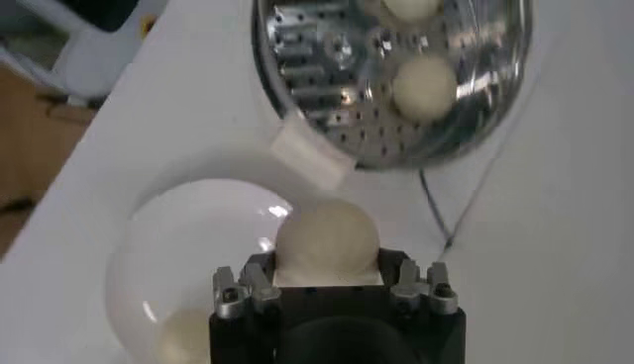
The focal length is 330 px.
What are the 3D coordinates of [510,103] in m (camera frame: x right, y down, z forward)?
(0.210, -0.093, 0.356)

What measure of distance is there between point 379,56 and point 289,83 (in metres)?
0.11

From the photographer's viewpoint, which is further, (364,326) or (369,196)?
(369,196)

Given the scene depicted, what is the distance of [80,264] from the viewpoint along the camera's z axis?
45.6 cm

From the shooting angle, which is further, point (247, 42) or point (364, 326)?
point (247, 42)

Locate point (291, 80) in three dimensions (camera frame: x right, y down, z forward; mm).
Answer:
(-30, -118, 359)

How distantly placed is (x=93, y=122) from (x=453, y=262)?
2.068 feet

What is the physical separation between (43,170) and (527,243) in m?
1.38

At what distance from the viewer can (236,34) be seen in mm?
489

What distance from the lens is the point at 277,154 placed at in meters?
0.32

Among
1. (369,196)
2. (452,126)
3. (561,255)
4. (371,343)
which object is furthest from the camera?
(561,255)

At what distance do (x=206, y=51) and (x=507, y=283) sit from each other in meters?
0.68

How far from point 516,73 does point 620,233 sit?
58.3 cm

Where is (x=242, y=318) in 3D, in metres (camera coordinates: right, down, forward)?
(-0.034, 0.058, 0.144)

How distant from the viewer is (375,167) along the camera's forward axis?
371 millimetres

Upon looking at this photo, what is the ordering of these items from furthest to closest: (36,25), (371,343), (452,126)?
(36,25) > (452,126) > (371,343)

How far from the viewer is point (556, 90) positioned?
63.6 centimetres

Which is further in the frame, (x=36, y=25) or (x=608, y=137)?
(x=36, y=25)

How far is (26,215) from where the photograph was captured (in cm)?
103.5

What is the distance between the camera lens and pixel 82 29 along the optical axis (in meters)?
0.85

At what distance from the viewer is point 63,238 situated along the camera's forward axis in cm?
44.9

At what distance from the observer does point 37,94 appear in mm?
939

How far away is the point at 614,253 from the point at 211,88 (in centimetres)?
87.3
